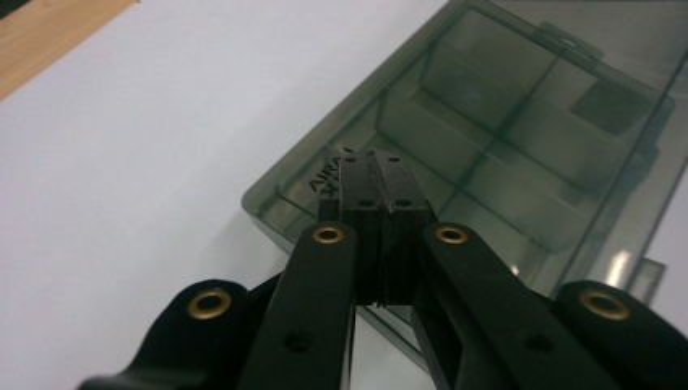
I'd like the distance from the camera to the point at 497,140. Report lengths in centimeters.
About 23.0 cm
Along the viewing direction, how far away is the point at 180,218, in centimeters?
About 20.3 cm
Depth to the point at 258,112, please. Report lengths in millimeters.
About 235 mm
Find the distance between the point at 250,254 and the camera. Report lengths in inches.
About 7.7 in
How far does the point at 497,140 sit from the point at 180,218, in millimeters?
About 203 mm
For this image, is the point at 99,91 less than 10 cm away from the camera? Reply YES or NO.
NO
